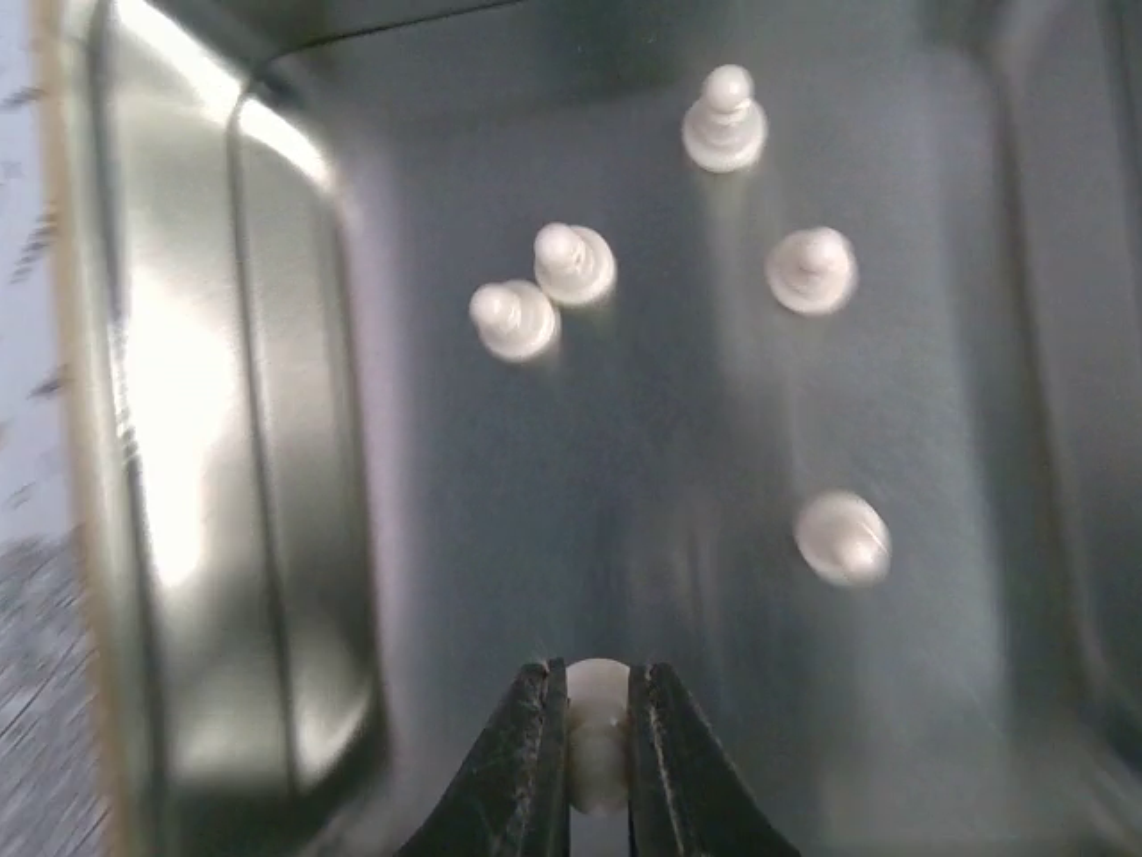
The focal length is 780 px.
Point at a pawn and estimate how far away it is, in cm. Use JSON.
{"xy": [721, 124], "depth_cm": 14.3}
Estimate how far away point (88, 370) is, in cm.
12.6
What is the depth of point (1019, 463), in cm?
14.7
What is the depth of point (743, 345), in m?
0.16
